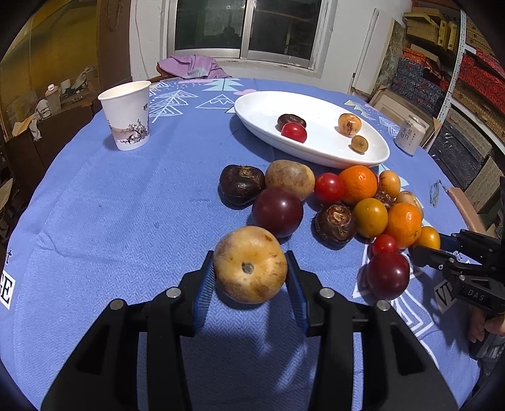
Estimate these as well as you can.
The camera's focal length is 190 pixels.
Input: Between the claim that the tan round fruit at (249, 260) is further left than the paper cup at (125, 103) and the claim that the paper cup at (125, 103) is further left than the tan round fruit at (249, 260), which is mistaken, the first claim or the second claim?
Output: The first claim.
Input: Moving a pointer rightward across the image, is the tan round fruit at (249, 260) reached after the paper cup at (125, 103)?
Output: Yes.
